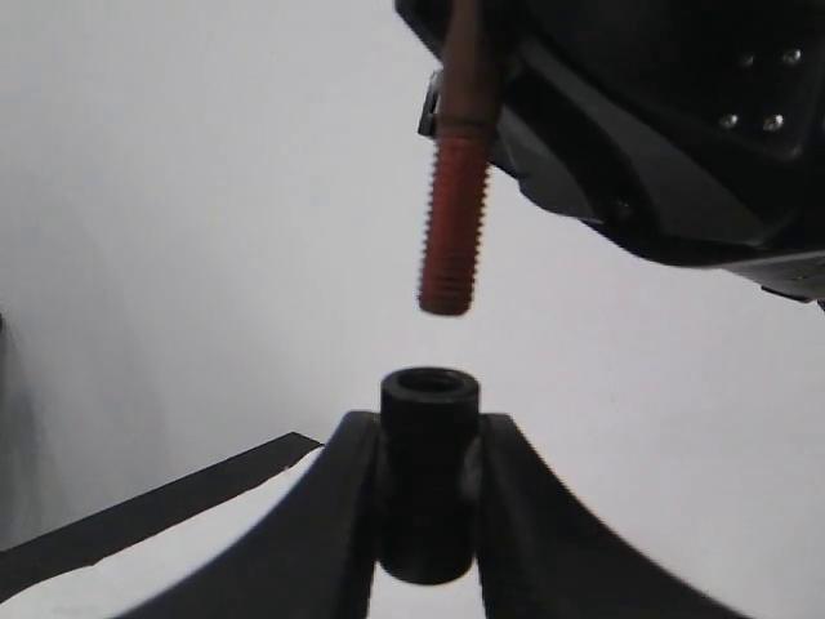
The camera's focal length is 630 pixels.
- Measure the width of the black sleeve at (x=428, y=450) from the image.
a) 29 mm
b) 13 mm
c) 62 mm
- b)
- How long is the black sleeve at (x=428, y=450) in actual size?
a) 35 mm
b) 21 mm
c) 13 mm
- a)
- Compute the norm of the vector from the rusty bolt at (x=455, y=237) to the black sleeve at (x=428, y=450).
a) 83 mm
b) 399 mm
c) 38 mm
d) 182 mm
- c)
